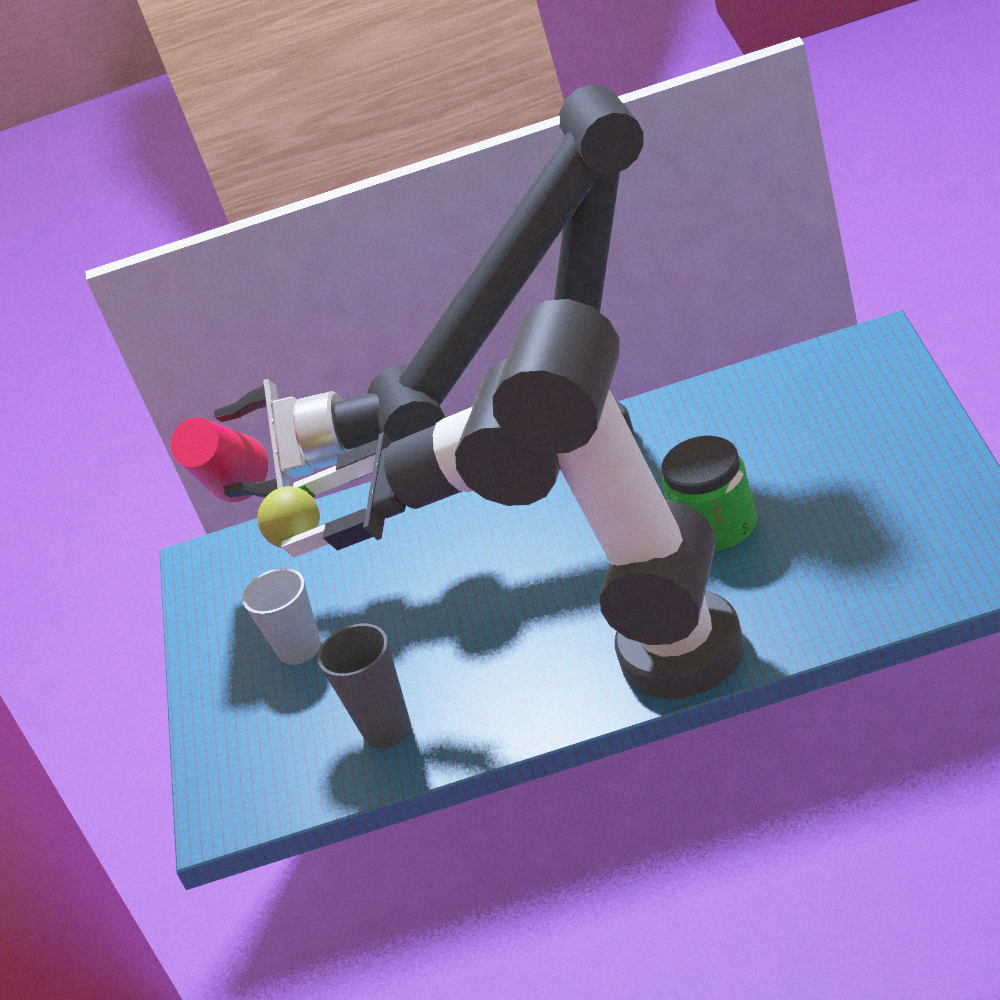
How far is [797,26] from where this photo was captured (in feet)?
14.582

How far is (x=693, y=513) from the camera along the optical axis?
190.7cm

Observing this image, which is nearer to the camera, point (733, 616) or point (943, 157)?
point (733, 616)

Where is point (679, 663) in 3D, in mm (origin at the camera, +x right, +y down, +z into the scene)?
(170, 155, 1917)

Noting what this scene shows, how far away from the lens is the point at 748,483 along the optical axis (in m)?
2.062

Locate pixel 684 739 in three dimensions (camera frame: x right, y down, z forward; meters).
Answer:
(0.270, 0.351, 2.970)

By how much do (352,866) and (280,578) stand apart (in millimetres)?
957

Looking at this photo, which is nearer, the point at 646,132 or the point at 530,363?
the point at 530,363

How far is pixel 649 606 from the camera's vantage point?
73.51 inches

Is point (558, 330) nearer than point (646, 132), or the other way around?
point (558, 330)

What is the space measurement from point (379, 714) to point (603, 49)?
301.7 centimetres

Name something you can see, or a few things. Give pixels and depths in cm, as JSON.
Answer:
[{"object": "cup", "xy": [218, 455], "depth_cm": 208.0}]

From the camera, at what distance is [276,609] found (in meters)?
2.057

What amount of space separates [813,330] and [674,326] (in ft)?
0.631

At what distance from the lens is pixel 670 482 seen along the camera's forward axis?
2036 millimetres

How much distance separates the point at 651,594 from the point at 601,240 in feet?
1.393

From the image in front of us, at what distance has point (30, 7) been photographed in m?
5.038

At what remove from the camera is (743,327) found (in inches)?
105.09
